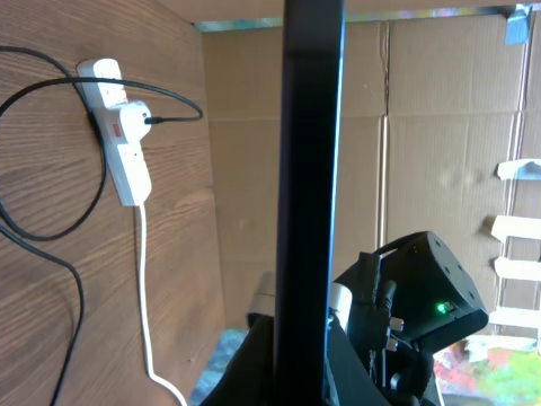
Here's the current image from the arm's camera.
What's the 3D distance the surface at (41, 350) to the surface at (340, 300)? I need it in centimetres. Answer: 39.0 cm
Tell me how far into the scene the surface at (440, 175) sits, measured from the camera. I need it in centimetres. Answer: 88.6 cm
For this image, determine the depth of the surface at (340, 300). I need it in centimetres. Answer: 15.4 cm
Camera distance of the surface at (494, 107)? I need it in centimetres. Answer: 83.1 cm
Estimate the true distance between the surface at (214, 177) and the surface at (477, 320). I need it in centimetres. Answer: 82.5 cm
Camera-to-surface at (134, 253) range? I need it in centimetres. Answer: 59.0 cm
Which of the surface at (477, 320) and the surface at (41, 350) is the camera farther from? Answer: the surface at (41, 350)
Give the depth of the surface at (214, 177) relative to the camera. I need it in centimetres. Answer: 98.6 cm
